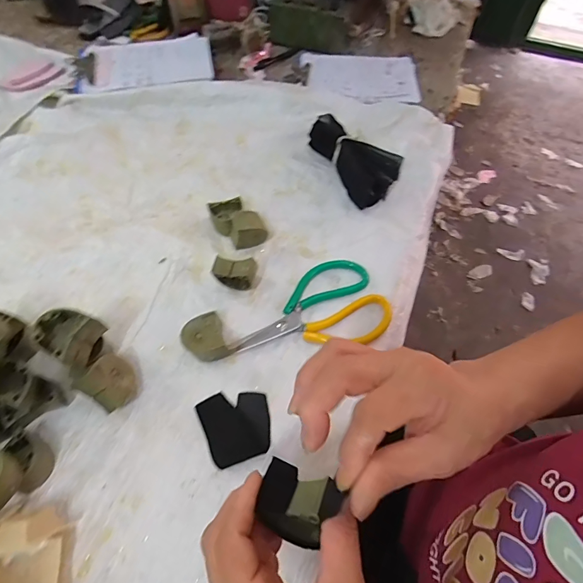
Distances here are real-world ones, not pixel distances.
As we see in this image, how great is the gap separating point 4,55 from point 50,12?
0.552 ft

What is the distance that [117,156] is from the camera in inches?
21.50

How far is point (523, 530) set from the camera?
0.198 m

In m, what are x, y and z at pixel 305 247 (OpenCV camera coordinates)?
(0.018, -0.057, 0.478)

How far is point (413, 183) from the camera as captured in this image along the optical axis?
0.523 meters

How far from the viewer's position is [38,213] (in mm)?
490

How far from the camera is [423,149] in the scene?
557mm

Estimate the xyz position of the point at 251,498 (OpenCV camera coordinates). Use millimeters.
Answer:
(-24, 126, 231)

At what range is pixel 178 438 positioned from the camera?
14.26 inches

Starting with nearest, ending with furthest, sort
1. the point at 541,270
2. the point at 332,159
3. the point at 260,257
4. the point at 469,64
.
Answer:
the point at 260,257, the point at 332,159, the point at 541,270, the point at 469,64

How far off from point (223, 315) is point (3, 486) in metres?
0.232

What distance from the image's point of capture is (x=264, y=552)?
24.4 centimetres

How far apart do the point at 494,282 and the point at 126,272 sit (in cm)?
120.4

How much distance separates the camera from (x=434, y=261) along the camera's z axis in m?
1.294

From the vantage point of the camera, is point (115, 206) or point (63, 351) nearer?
point (63, 351)

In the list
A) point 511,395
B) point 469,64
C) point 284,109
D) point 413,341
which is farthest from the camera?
point 469,64

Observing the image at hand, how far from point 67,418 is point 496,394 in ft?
1.249

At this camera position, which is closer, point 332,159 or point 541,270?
point 332,159

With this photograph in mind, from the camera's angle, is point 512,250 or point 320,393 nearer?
point 320,393

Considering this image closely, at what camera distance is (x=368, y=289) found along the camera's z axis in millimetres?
450

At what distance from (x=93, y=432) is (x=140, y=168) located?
14.26 inches

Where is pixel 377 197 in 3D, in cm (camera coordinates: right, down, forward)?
(11.5, -12.5, 49.4)

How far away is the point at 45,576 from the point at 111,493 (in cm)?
6.6
